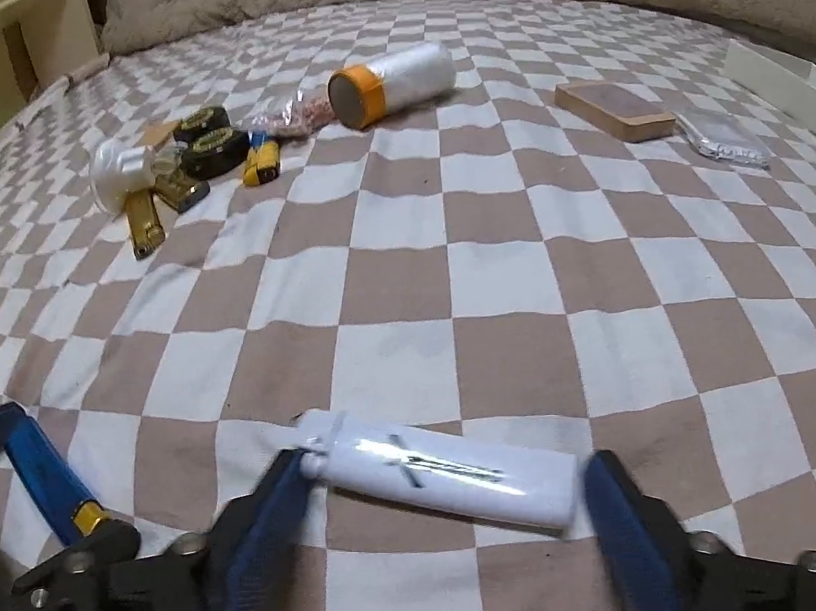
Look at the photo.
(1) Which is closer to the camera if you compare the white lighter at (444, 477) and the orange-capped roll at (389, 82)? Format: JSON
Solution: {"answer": "white lighter"}
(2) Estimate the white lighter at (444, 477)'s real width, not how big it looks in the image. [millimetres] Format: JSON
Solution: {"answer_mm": 21}
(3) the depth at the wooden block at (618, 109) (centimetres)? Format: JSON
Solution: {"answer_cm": 24.2}
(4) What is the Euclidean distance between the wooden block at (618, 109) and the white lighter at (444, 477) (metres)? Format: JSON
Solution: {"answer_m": 0.264}
